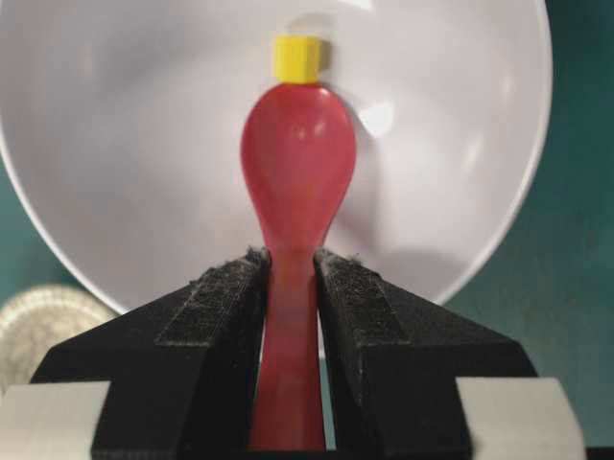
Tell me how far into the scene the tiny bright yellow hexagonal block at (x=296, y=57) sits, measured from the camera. 211 millimetres
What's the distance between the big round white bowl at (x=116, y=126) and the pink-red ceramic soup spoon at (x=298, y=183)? 69 millimetres
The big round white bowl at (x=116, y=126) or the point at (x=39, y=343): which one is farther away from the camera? the point at (x=39, y=343)
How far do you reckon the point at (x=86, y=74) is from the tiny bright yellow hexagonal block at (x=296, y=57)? 69 millimetres
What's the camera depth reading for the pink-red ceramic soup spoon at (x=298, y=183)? 185 millimetres
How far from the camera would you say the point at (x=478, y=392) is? 76 millimetres
